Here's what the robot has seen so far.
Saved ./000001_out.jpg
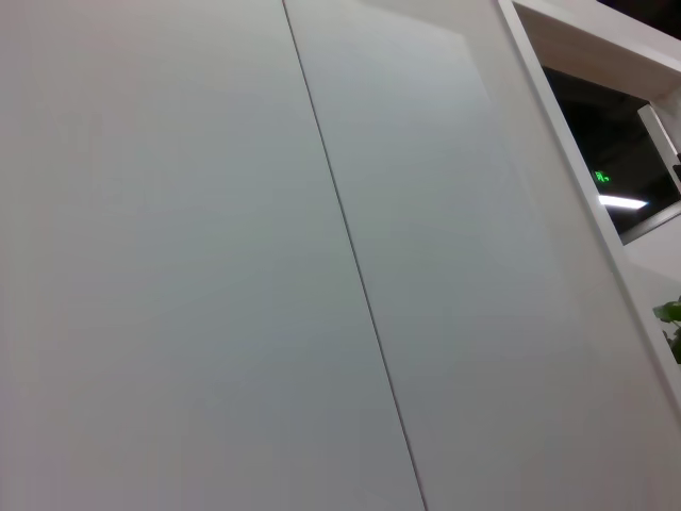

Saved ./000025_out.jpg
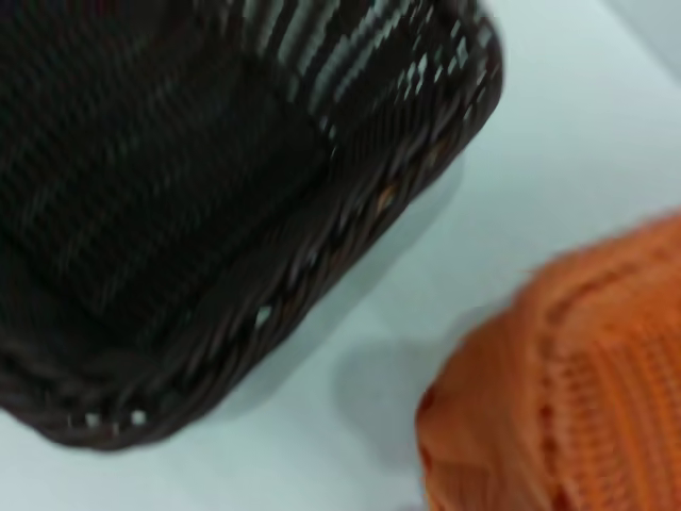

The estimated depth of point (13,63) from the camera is 26.4 centimetres.
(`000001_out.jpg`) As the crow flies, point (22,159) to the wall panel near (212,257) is 19.4 centimetres.
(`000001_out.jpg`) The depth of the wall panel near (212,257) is 66.7 centimetres.
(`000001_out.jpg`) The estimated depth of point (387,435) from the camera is 71.5 centimetres.
